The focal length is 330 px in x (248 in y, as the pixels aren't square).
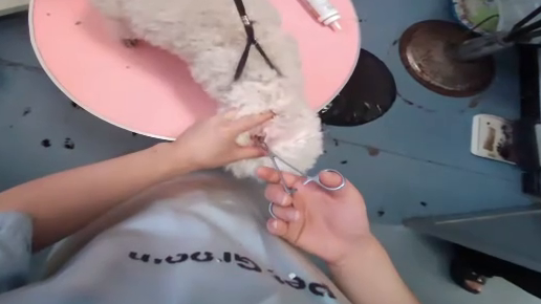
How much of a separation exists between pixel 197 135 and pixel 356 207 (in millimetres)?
202

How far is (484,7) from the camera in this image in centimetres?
180.5

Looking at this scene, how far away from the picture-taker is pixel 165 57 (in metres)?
0.61

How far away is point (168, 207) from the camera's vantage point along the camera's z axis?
1.292 feet

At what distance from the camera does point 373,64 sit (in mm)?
1044

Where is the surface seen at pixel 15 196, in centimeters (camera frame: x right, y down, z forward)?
(-24.5, 5.7, 32.4)

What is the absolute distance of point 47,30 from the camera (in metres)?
0.56

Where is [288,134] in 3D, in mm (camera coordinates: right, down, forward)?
(24, -30, 449)

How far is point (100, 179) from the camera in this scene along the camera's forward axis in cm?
36.5

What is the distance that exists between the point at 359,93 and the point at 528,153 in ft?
4.84

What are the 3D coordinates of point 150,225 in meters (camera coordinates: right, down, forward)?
(-0.118, 0.091, 0.352)

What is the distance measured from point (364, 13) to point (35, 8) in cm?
168.9

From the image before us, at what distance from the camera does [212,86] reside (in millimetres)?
452

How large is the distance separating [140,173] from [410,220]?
5.682 feet

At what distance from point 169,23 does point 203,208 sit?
30.6 cm

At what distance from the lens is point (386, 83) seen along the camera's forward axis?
1.04 metres

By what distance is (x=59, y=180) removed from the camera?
1.131 feet

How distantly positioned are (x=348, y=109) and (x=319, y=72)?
29.6 centimetres
